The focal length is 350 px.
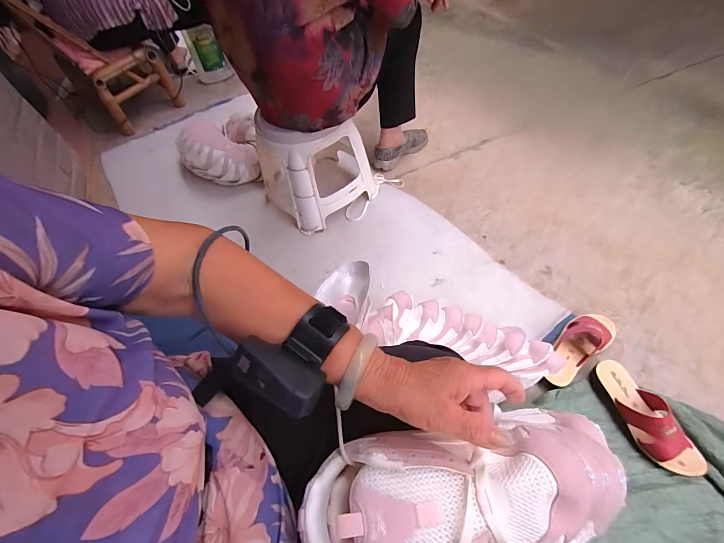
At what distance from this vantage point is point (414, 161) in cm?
122.4

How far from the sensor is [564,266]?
92.8 centimetres

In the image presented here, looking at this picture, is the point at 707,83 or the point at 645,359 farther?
the point at 707,83

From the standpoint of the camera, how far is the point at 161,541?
0.645ft

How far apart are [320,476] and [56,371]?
0.736 ft

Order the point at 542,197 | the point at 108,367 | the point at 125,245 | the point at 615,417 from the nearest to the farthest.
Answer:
1. the point at 108,367
2. the point at 125,245
3. the point at 615,417
4. the point at 542,197

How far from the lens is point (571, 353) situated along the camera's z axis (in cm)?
77.8

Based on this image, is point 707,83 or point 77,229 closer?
point 77,229

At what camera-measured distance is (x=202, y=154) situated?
1.132 m

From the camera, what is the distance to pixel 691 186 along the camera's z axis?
41.82 inches

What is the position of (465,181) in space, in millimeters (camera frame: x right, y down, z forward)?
(340, -296, 1146)

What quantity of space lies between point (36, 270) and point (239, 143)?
1101mm

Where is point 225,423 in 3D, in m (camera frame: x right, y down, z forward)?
(-0.126, 0.140, 0.324)

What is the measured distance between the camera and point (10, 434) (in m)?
0.157

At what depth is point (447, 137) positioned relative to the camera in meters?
1.275

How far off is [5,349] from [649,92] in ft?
6.376

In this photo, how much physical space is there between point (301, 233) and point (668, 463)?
3.232 ft

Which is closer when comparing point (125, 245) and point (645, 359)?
point (125, 245)

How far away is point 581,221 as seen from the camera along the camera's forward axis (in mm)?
1000

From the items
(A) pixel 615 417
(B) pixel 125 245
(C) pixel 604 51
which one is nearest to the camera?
(B) pixel 125 245

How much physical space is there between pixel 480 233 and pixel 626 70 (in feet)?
3.917

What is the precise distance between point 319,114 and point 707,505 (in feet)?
3.434

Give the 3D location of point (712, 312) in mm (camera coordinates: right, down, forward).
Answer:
(831, 96, 830)
